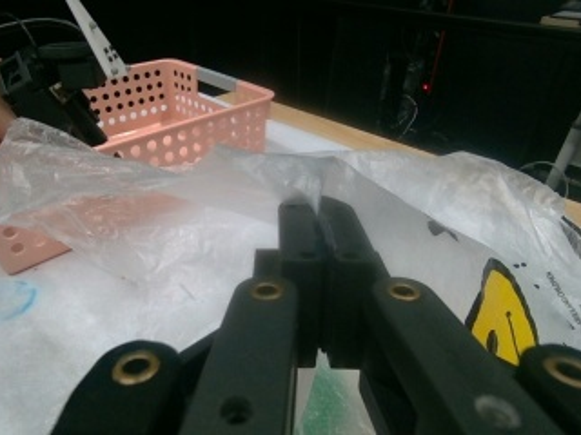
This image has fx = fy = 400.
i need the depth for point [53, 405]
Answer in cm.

roughly 21.3 centimetres

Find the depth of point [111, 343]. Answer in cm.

roughly 24.7 centimetres

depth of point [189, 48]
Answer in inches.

roughly 46.4 inches

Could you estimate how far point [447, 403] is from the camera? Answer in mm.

roughly 48 millimetres

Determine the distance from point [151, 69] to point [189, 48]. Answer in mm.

roughly 750 millimetres

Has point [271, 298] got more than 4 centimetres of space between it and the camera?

yes

